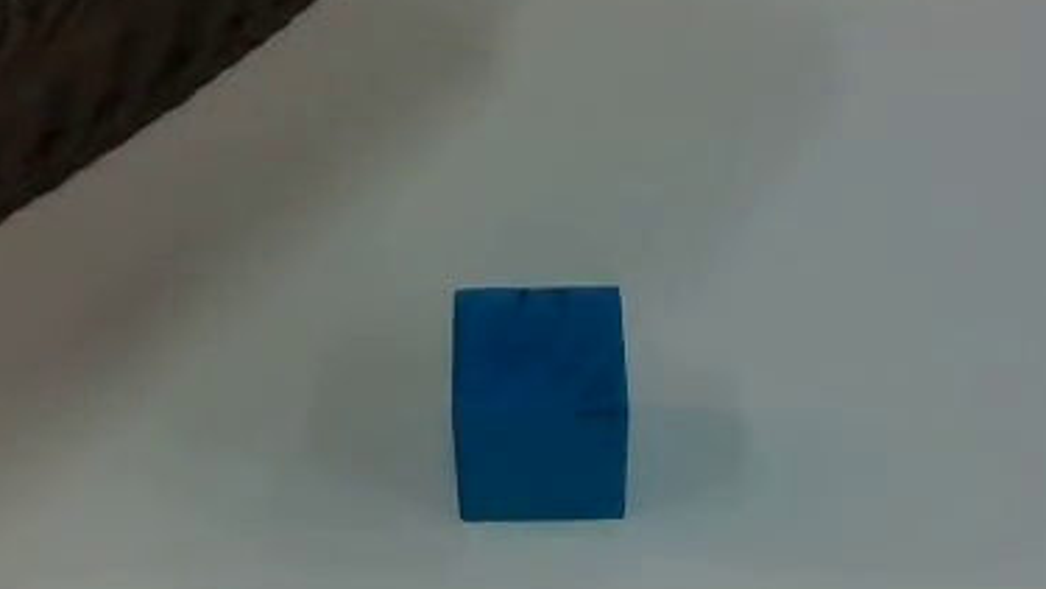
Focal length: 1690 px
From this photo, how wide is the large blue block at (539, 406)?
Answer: ~0.048m
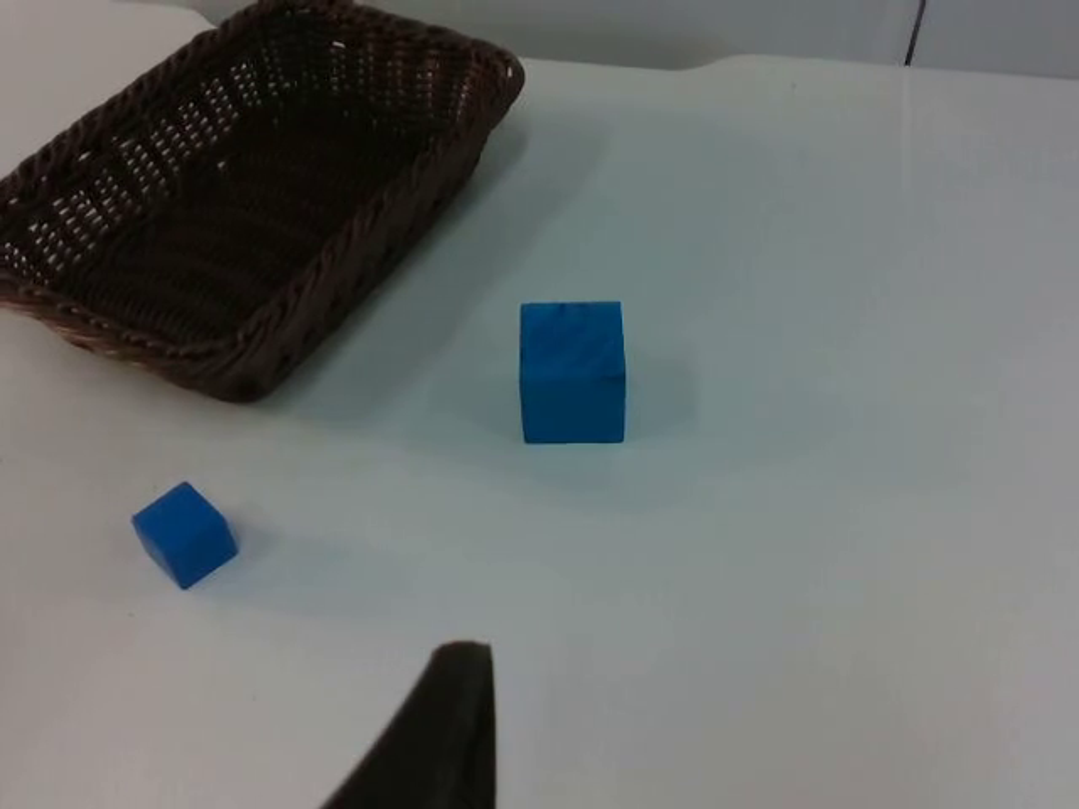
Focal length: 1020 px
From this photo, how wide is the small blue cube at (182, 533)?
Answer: ~0.035m
